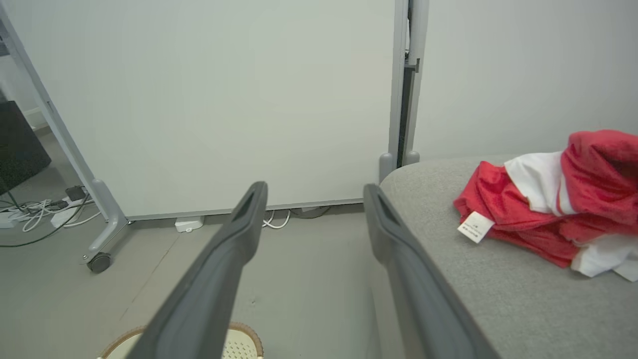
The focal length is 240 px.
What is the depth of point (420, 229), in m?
0.325
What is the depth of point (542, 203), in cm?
22.9
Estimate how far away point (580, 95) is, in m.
0.629
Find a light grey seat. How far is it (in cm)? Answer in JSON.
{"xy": [550, 313], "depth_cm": 19.6}
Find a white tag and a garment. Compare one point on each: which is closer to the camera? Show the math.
White tag: pixel (477, 225), depth ≈ 26.9 cm
Garment: pixel (557, 198), depth ≈ 21.8 cm
Comparison: 21.8 < 26.9
Answer: garment
